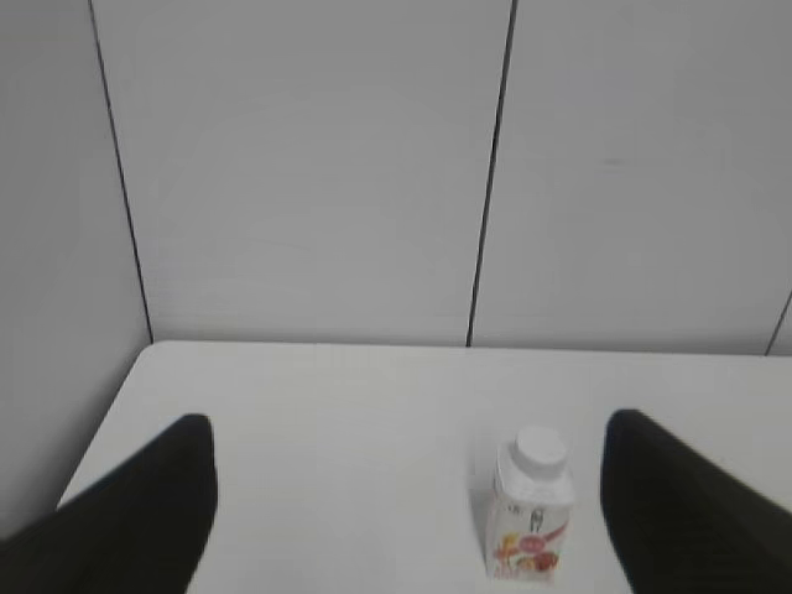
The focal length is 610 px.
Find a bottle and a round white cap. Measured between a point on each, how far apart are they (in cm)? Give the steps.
Bottle: at (535, 495), depth ~ 45.2 cm
Round white cap: at (537, 451), depth ~ 45.8 cm
Difference across the image ~ 3.1 cm
Depth difference = 45.8 - 45.2 = 0.6 cm
Straight-line distance = sqrt(difference across the image**2 + depth difference**2) = sqrt(3.1**2 + 0.6**2) = 3.2 cm
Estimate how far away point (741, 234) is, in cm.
70.4
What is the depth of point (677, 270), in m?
0.727
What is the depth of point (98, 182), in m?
0.637
